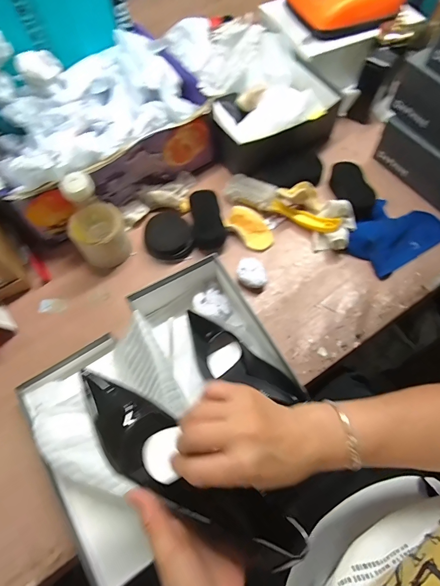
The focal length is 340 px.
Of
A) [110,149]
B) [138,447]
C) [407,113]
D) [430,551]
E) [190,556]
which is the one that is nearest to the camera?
[430,551]

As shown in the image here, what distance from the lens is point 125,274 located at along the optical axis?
628 mm

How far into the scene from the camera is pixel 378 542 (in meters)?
0.329

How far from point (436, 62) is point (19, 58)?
68.4 cm

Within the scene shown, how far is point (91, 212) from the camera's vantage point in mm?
580

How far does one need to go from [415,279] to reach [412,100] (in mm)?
311

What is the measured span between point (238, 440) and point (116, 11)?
0.795 m

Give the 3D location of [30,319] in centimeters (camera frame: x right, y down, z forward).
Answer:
(-33.0, 4.7, 59.9)

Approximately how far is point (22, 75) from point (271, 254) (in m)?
0.540

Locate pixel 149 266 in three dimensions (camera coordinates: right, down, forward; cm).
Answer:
(-13.1, -4.9, 63.5)

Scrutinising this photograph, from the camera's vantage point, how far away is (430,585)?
0.224 metres

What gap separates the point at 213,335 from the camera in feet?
1.781

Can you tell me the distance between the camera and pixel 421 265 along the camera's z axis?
0.616m

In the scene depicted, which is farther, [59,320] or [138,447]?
[59,320]

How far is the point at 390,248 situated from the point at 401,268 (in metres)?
0.039

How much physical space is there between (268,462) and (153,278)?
425 millimetres

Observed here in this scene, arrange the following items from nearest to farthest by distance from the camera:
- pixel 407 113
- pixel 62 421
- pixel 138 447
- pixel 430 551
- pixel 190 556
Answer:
1. pixel 430 551
2. pixel 190 556
3. pixel 138 447
4. pixel 62 421
5. pixel 407 113

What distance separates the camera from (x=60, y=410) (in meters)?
0.466

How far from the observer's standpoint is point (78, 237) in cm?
58.1

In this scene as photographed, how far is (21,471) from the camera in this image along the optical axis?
51.2 cm

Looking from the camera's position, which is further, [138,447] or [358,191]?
[358,191]

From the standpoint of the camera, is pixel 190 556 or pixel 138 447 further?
pixel 138 447

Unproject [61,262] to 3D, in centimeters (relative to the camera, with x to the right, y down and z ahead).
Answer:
(-29.6, -5.8, 64.5)
